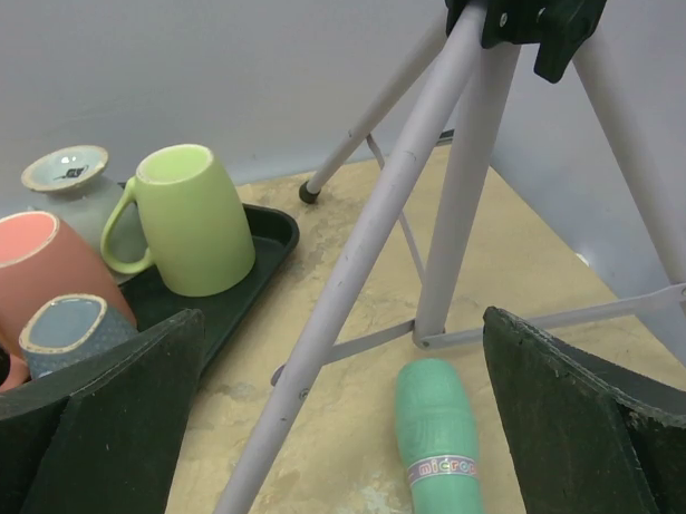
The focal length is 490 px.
Q1. So to get the dimpled blue mug at <74, 329> to the black tray at <156, 303>, are we moving it closer to the camera or farther from the camera?
A1. farther

Q2. width of the green mug at <180, 187> less than 9 inches?
A2. yes

Q3. The direction from the green mug at <180, 187> to the dimpled blue mug at <74, 329> in the image: down or up?
A3. down

Q4. From the pink mug at <31, 262>, in which camera directions and by how much does the dimpled blue mug at <74, 329> lie? Left/right, up/down, forward/back please.
A4. 1.6 inches to the right, then 1.4 inches down, then 1.1 inches back

Q5. Which way along the image's horizontal axis does the green mug at <180, 187> need to go to meet the pink mug at <31, 262>? Reply with left or right.
A5. left

Q6. The black tray at <156, 303> is the destination. Which way should the pink mug at <31, 262> be pushed: left or right?
A6. right

